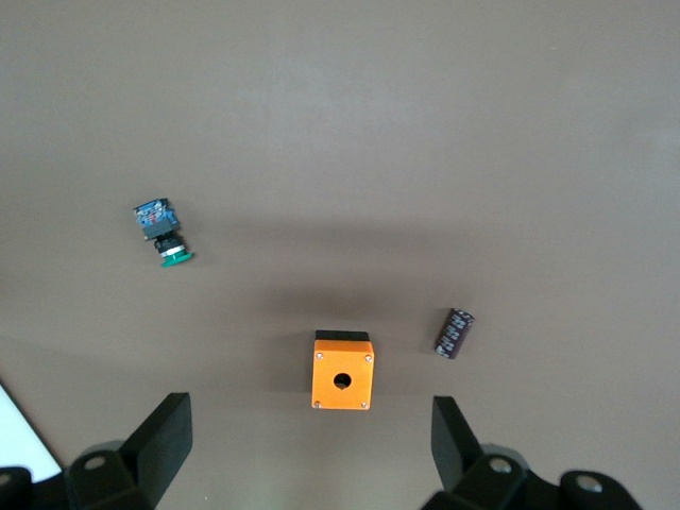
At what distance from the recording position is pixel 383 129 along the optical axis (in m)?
0.492

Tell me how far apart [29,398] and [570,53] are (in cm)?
82.3

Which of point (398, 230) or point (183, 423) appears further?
point (398, 230)

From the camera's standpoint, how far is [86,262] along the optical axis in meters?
0.515

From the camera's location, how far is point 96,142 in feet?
1.578

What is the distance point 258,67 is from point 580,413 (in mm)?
647

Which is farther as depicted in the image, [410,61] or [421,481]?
[421,481]

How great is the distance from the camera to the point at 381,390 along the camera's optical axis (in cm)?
57.7

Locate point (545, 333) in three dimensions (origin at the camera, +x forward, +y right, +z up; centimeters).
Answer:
(56.7, 28.1, -10.6)

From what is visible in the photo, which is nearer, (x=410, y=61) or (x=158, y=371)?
(x=410, y=61)

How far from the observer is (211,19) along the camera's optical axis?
1.493 feet

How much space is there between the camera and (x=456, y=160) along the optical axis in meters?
0.505

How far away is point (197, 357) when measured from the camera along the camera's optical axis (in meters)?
0.553

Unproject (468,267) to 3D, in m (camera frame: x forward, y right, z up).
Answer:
(0.539, 0.164, -0.014)

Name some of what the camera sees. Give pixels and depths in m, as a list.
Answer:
- button [163,234]: 0.482 m

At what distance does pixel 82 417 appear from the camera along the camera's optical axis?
56.6 centimetres

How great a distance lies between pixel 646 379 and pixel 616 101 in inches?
15.57

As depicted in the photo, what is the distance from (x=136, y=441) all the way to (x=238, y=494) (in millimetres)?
585
